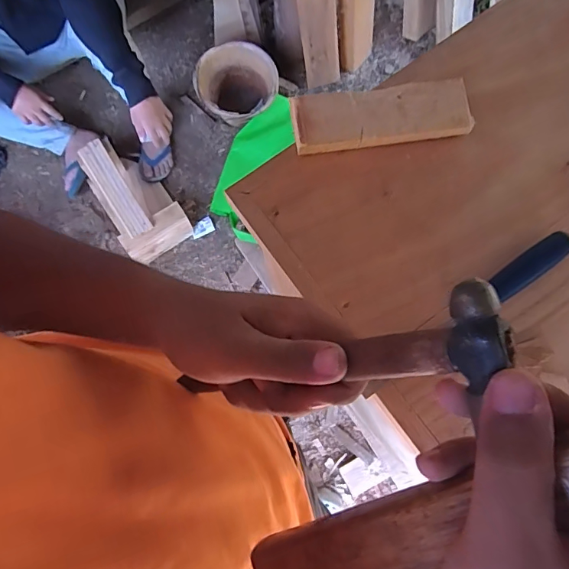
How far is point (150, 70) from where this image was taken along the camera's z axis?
1560mm

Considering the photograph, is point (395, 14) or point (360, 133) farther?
point (395, 14)

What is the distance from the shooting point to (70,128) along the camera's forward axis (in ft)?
4.638

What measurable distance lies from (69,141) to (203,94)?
0.470 m

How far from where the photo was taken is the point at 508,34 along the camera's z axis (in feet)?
1.467

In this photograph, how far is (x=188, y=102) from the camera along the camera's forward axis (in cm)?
153.6

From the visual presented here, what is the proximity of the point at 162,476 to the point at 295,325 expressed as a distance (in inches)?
4.82

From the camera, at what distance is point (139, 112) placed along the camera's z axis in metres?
1.050

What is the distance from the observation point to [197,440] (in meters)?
0.298

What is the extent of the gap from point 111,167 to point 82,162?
0.095 m

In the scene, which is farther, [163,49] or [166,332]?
[163,49]

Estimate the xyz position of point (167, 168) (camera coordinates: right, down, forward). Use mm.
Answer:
(-399, -394, 1469)

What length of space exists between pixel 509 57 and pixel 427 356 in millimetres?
415

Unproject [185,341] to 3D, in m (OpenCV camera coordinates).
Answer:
(-0.055, 0.032, 0.239)

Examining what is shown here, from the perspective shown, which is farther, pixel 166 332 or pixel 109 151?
pixel 109 151

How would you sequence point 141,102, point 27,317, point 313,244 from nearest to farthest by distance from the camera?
point 27,317 < point 313,244 < point 141,102

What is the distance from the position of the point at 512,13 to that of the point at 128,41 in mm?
969

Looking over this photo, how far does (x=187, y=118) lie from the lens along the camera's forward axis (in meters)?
1.521

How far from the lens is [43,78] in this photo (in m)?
1.473

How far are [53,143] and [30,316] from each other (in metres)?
1.340

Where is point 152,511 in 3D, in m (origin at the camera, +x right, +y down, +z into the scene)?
(-0.072, 0.123, 0.235)

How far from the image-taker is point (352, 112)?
412mm

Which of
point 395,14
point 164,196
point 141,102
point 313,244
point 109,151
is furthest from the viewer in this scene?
point 395,14
